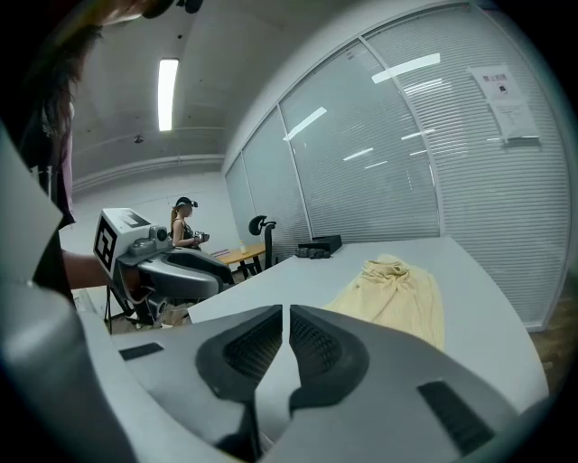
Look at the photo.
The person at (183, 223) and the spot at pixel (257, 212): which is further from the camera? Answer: The spot at pixel (257, 212).
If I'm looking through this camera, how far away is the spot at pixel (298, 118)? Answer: Around 1.11 m.
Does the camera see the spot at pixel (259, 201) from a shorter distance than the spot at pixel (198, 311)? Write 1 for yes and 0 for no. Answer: 0
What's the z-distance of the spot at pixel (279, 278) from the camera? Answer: Around 0.65 m.
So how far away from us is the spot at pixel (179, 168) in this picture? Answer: Around 2.35 m.
